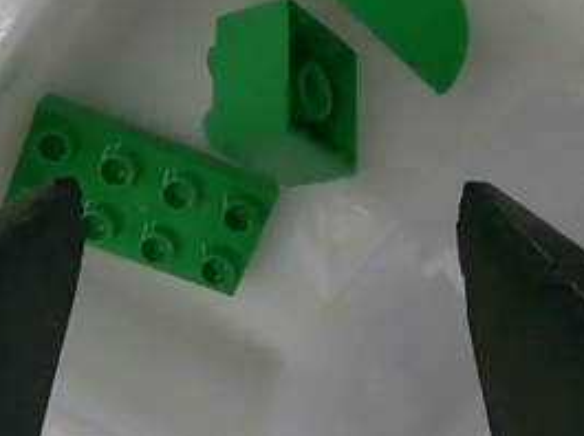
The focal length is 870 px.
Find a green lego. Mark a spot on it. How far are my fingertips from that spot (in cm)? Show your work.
Where the fingertips would meet: at (266, 200), depth ≈ 14.9 cm
Green lego: at (179, 212), depth ≈ 21.3 cm
Ahead = object depth - fingertip depth = 21.3 - 14.9 = 6.4 cm
Right of the fingertips ≈ -2.4 cm
Down from the fingertips ≈ 1.1 cm
Distance = √(ahead² + right² + down²) = √(6.4² + (-2.4)² + 1.1²) = 6.9 cm
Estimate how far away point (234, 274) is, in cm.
22.3
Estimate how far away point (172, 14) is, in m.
0.214
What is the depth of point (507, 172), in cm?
19.8
